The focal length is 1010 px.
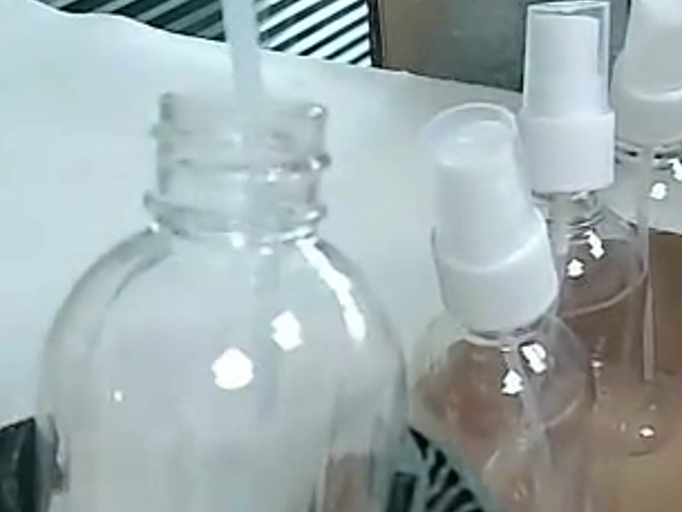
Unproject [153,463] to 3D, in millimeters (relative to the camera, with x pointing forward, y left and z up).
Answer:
(112, 21, -23)

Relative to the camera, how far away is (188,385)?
110 mm

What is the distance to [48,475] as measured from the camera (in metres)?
0.12

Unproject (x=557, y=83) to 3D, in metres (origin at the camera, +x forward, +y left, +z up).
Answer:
(0.222, -0.046, 0.037)

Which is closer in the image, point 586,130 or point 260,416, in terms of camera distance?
point 260,416

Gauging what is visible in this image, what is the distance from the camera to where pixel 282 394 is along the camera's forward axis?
0.11 metres

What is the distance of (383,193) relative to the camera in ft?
1.53

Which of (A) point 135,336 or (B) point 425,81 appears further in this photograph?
(B) point 425,81

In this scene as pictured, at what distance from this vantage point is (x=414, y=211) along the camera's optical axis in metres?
0.45

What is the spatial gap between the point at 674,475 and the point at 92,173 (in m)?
0.31

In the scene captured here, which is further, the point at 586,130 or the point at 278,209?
the point at 586,130

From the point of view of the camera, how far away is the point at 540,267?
20.9cm

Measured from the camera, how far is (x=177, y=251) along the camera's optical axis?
11.2 cm

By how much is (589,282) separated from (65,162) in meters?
0.34

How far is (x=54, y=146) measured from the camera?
528 millimetres

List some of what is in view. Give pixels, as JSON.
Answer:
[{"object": "uncapped clear bottle", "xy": [215, 403]}]

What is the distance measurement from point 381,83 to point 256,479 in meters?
0.47

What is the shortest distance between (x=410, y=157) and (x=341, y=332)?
15.17 inches
